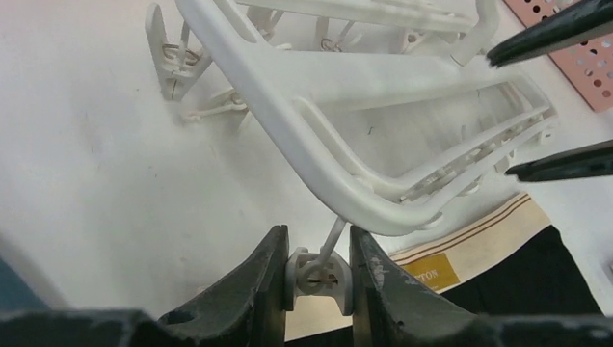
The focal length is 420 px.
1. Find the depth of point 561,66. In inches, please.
17.8 in
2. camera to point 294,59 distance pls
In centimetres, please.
15.4 cm
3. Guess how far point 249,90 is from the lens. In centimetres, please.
13.6 cm
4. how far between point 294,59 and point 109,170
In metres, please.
0.141 m
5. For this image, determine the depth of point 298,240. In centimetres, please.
26.1 cm
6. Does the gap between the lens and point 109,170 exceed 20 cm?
yes
